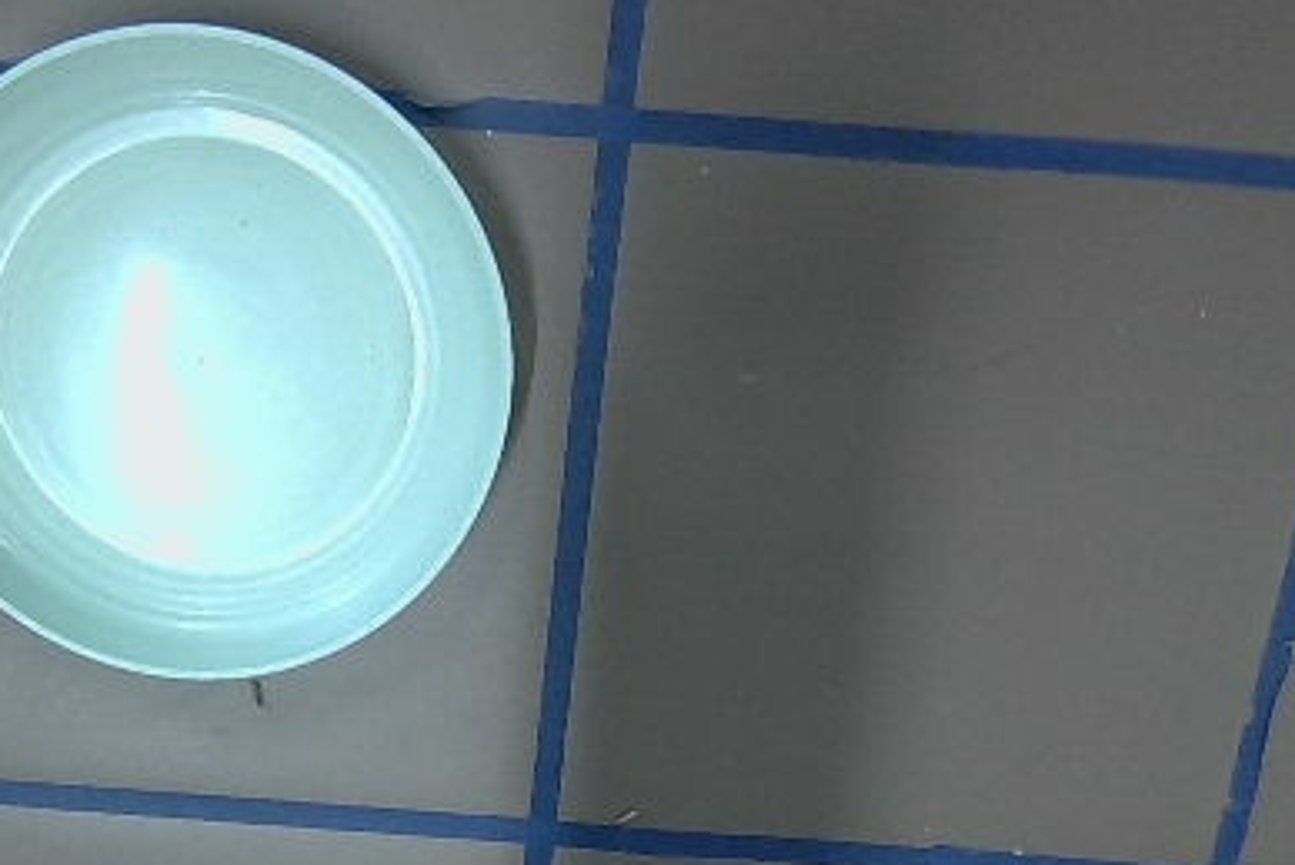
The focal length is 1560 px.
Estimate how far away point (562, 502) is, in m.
0.507
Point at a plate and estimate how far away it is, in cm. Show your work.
Location: (191, 338)
Opposite edges: (186, 25), (186, 676)
Apparent size = 676 - 25 = 651 px
Actual size ≈ 19.6 cm
Distance = focal length × actual size / apparent size = 1560 × 19.6 / 651 = 47.0 cm
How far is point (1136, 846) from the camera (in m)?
0.542
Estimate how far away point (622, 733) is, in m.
0.532
